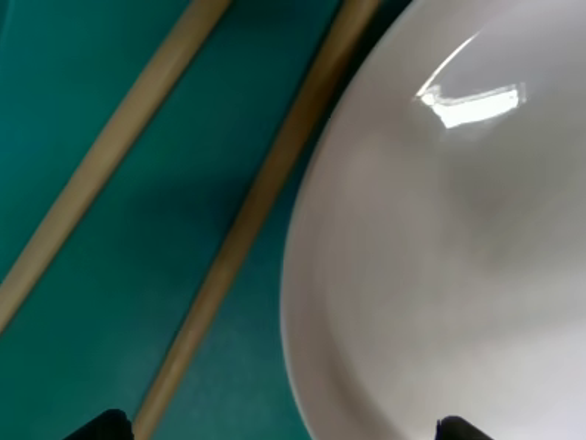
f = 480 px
Question: If a marble started at the plate at pixel x=517, y=294 and rolled straight toward the left edge of the photo, would it cross the photo's centre line?
Answer: yes

Question: Would a person facing the camera need to reach to their right to get the chopstick at pixel x=36, y=251?
Answer: yes

